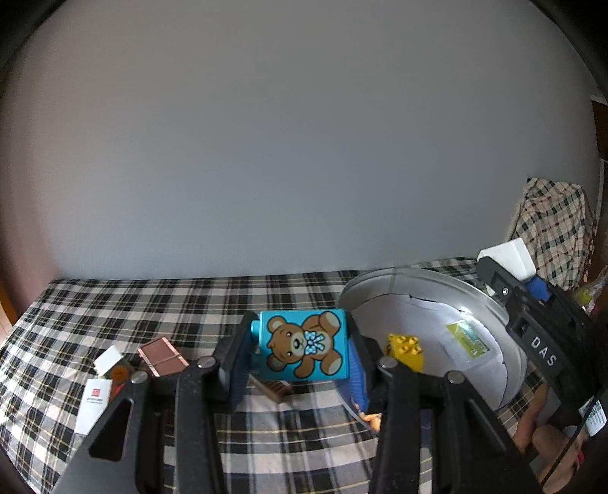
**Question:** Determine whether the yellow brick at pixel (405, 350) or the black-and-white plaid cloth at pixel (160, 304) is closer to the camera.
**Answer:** The yellow brick, I think.

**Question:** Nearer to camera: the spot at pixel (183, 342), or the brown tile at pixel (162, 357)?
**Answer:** The brown tile at pixel (162, 357) is the nearer one.

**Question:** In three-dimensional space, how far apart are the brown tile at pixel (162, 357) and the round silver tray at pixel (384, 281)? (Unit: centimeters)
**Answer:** About 33.2 cm.

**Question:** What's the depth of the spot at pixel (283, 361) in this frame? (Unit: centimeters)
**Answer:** About 9.2 cm.

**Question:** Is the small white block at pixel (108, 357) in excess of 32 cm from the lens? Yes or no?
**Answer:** No.

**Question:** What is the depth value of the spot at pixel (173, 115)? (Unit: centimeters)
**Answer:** Depth: 28.4 cm.

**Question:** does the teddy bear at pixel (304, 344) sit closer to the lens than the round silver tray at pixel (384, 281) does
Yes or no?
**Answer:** Yes.

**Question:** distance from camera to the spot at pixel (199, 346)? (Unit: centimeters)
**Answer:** The spot at pixel (199, 346) sits about 26.7 cm away.

